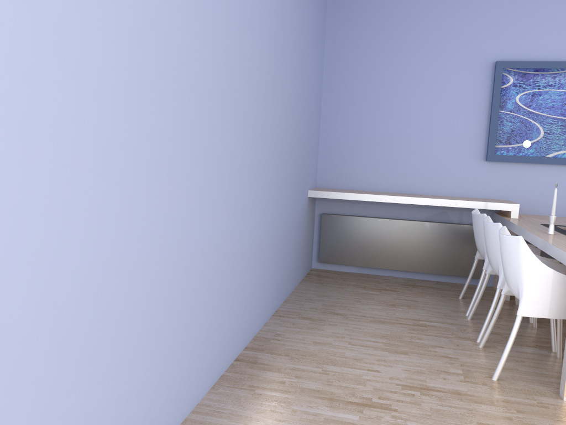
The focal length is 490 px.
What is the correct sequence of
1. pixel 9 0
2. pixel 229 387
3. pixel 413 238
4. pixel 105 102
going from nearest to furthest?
pixel 9 0 < pixel 105 102 < pixel 229 387 < pixel 413 238

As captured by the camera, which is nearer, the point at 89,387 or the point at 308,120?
the point at 89,387

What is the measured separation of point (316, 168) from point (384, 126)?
0.78 metres

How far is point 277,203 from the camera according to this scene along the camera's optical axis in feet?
11.3

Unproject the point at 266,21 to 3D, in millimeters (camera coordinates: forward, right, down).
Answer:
(2861, -95, -1115)

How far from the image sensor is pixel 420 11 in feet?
15.1

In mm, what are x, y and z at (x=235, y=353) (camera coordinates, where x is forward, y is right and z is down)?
(2752, -268, 793)

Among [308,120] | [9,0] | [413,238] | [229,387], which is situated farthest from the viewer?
[413,238]

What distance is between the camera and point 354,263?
16.2 feet

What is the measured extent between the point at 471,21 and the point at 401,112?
3.35 ft

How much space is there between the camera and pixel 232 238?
257 cm

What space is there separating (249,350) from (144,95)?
178 centimetres

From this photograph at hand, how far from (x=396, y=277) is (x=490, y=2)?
106 inches

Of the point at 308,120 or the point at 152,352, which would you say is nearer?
the point at 152,352

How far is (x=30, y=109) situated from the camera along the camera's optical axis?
1.11 m

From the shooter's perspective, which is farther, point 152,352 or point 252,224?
point 252,224

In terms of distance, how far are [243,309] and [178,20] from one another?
1.65 m

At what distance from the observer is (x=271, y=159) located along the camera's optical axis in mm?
3189

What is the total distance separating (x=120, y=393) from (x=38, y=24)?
1.12 meters

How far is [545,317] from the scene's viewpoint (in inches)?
102

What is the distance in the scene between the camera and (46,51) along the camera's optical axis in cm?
115

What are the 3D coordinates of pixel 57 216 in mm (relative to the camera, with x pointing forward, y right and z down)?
(1230, -565, 10)

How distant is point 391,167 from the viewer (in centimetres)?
482
